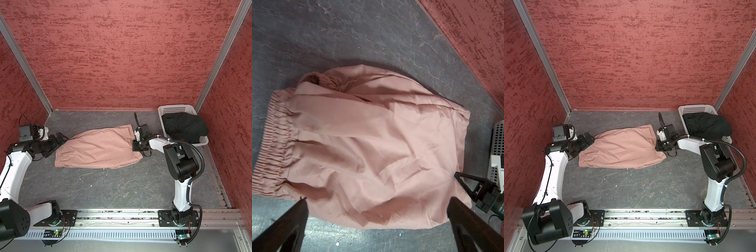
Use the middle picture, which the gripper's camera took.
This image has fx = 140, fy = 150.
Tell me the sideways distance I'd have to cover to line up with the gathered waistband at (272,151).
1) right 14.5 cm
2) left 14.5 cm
2) left 14.5 cm
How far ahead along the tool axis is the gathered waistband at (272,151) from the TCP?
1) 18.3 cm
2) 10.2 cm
2) 10.2 cm
